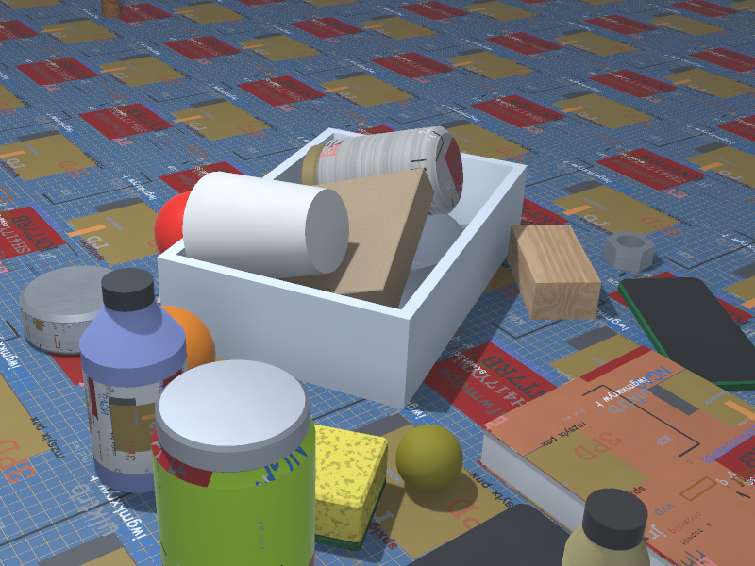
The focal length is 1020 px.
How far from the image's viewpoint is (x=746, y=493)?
2.026ft

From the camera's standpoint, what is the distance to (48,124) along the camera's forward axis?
3.875 ft

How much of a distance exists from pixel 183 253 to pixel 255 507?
34.5 centimetres

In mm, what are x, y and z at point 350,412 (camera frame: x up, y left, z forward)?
(-92, 19, 724)

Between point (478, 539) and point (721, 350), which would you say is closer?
point (478, 539)

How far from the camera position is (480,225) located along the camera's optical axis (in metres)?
0.822

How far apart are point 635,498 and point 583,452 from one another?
141 millimetres

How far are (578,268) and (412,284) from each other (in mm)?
141

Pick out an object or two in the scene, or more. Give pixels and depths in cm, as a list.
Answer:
- jar (235, 467): 45.2 cm
- can (61, 307): 76.7 cm

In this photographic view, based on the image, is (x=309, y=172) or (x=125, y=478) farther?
(x=309, y=172)

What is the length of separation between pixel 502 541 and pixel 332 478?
10.7 cm

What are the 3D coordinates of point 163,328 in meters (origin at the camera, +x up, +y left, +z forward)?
(-0.027, 0.128, 0.611)

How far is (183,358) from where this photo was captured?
62.5cm

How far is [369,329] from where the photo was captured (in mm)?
710

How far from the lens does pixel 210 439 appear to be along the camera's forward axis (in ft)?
1.484

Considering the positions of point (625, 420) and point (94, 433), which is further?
point (625, 420)

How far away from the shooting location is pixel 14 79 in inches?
51.71

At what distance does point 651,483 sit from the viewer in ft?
2.043
